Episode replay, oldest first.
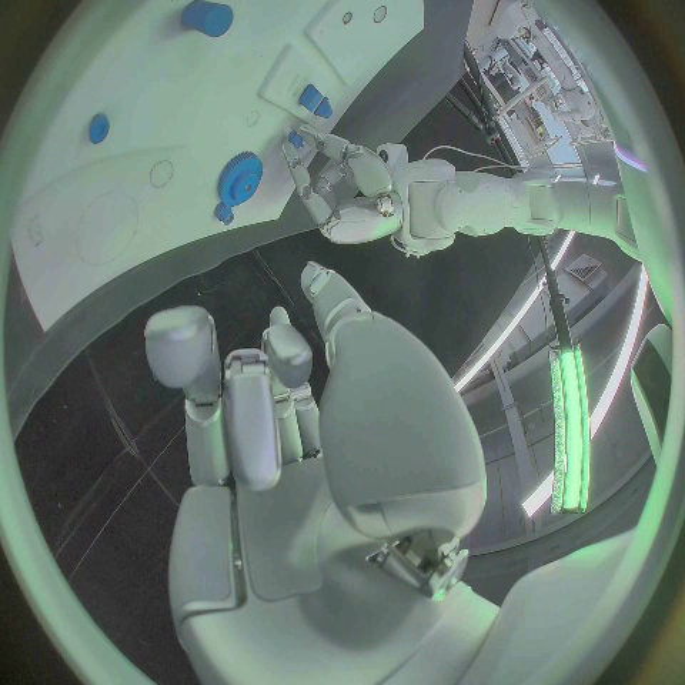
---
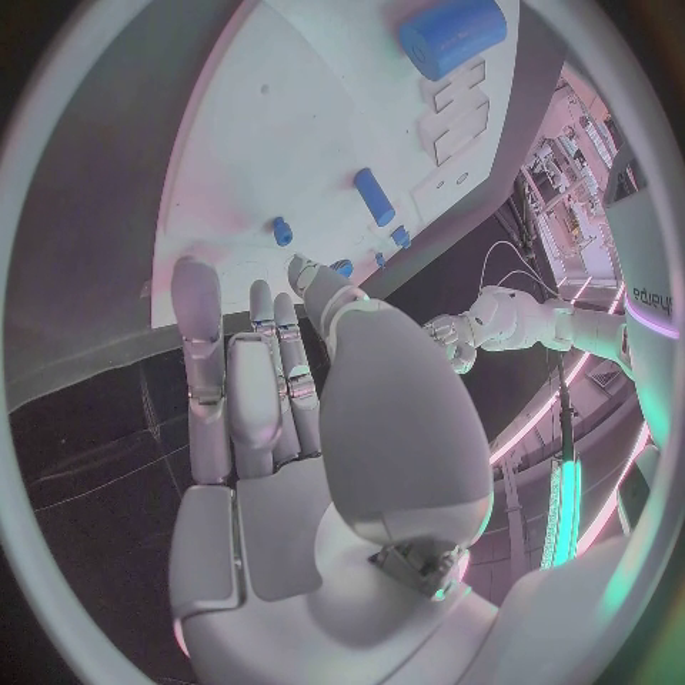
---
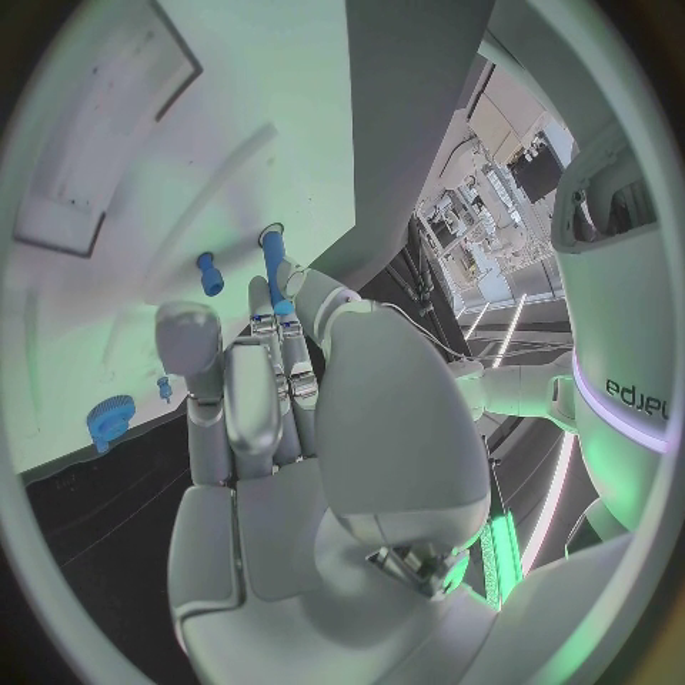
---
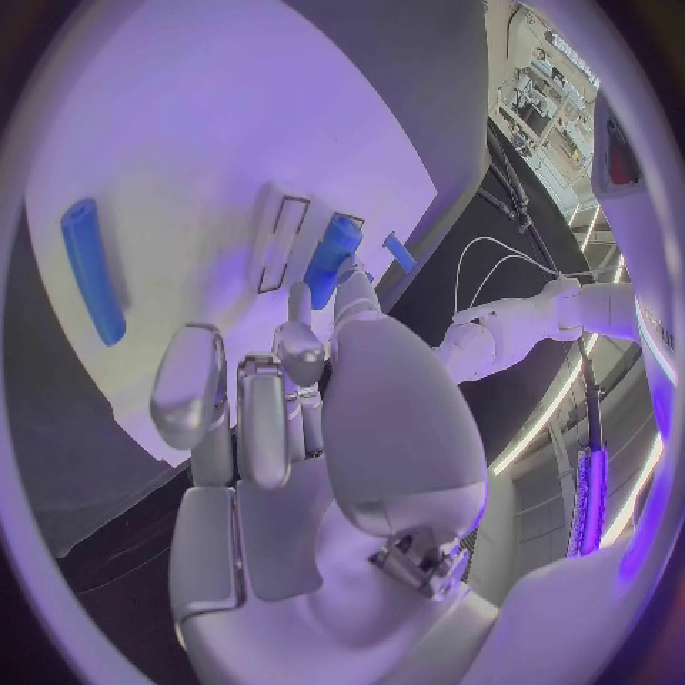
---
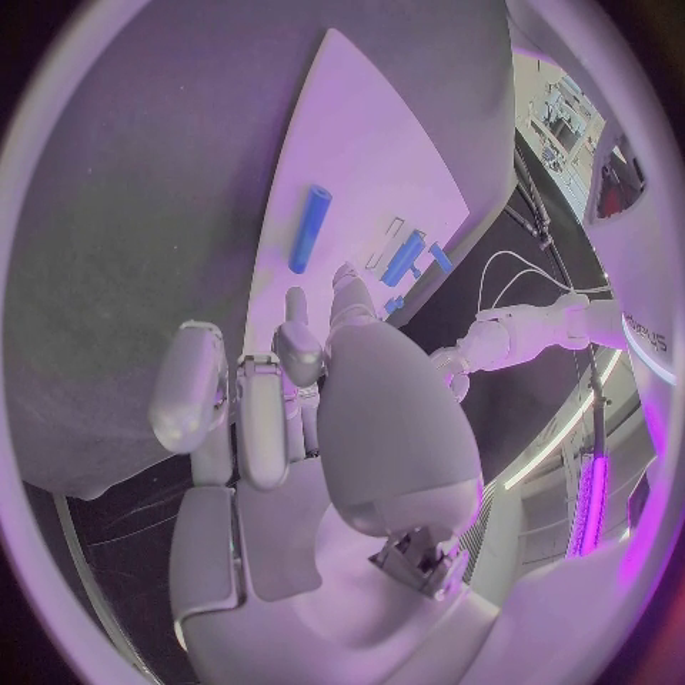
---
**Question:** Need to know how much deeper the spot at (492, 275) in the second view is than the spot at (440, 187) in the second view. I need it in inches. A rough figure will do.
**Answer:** 16 inches.

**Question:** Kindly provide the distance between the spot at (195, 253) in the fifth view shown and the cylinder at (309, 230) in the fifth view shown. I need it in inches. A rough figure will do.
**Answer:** 3 inches.

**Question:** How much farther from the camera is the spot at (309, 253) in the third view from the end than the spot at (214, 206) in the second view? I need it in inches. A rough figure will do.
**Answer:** 4 inches.

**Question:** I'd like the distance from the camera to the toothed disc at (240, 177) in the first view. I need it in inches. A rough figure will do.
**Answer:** 7 inches.

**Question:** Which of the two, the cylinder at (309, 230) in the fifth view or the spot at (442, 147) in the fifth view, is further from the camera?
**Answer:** The spot at (442, 147) in the fifth view.

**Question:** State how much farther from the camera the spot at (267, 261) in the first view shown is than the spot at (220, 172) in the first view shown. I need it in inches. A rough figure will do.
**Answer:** 28 inches.

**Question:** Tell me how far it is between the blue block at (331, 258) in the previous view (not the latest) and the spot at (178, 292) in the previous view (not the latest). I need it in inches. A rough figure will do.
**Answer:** 4 inches.

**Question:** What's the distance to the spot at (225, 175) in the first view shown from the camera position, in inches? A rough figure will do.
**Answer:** 7 inches.

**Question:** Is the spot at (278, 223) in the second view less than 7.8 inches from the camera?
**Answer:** Yes.

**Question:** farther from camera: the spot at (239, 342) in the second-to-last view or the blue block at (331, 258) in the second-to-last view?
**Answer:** The spot at (239, 342) in the second-to-last view.

